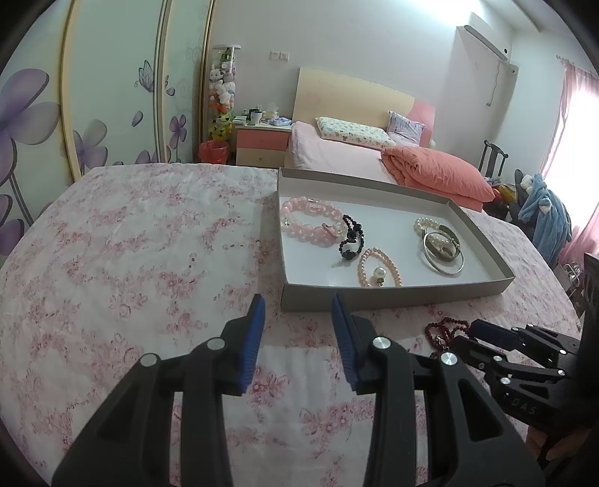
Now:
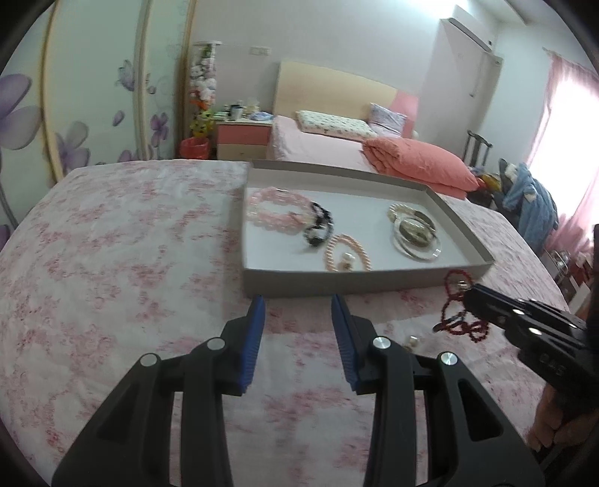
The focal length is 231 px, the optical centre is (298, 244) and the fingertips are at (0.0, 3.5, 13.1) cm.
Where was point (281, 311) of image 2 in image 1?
[316, 324]
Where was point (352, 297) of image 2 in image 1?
[384, 312]
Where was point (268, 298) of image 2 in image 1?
[304, 312]
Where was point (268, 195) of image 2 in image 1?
[299, 205]
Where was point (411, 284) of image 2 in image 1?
[439, 299]
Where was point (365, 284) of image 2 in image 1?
[397, 299]
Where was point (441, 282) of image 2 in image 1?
[466, 297]
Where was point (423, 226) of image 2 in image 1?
[447, 241]
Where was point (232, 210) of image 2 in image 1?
[264, 219]
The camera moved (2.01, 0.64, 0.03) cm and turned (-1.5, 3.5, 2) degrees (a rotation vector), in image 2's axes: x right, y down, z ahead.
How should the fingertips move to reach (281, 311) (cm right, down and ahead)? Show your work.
Match in image 1: (316, 324)
Lens distortion: too large to triangulate
Estimated depth: about 17.8 cm
Right of the camera: about -1.4 cm
Down from the camera: about 5.3 cm
From the fingertips = (right, down, depth) - fingertips = (-1.4, 5.3, 17.8) - (0.0, 3.5, 13.1) = (-1.4, 1.8, 4.7) cm
Between the fingers? no
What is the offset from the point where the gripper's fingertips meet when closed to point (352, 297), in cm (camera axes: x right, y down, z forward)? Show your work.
Match in image 1: (384, 312)
Lens distortion: too large to triangulate
Estimated depth: about 19.9 cm
Right of the camera: about 4.9 cm
Down from the camera: about 4.8 cm
From the fingertips = (right, down, depth) - fingertips = (4.9, 4.8, 19.9) - (0.0, 3.5, 13.1) = (4.9, 1.3, 6.8) cm
Between the fingers? no
